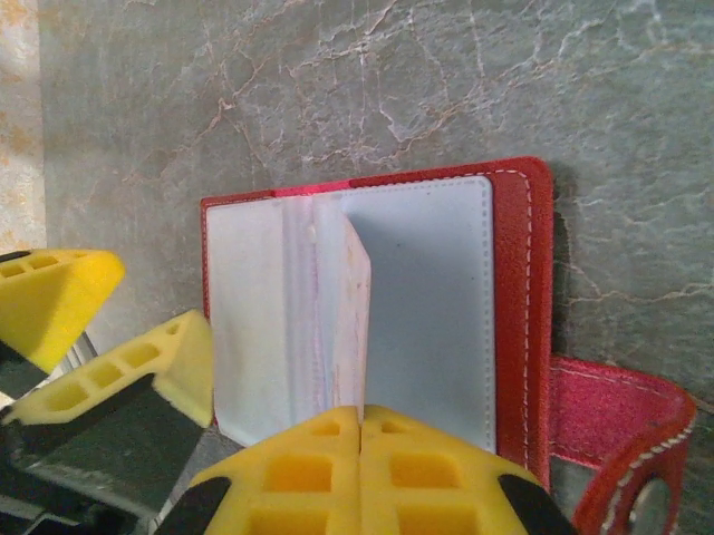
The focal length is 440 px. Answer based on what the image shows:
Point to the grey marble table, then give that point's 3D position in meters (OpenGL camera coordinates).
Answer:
[335, 78], at (-0.008, 0.057, -0.134)

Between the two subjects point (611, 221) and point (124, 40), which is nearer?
point (611, 221)

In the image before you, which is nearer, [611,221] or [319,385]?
[611,221]

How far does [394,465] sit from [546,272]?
0.049 m

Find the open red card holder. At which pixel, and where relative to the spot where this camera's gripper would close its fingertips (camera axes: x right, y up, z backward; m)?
(520, 301), offset (0.034, 0.027, -0.001)

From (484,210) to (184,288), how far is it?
18.4 cm

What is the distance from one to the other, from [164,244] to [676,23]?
0.799ft

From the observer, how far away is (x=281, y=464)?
0.233 feet

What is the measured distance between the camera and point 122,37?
0.273 meters

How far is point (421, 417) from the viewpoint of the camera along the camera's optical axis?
0.384ft

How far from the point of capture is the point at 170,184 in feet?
0.772

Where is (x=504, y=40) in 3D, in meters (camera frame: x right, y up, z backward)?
(0.031, 0.048, -0.094)

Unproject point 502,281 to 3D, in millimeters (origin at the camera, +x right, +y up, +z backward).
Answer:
(32, -4, -97)

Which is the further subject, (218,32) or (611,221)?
(218,32)

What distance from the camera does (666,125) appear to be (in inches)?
2.92

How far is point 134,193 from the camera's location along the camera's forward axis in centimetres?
28.0

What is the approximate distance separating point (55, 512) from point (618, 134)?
0.562 feet

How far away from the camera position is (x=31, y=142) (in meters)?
0.525

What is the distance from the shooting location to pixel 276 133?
0.521 feet

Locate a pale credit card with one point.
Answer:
(346, 301)
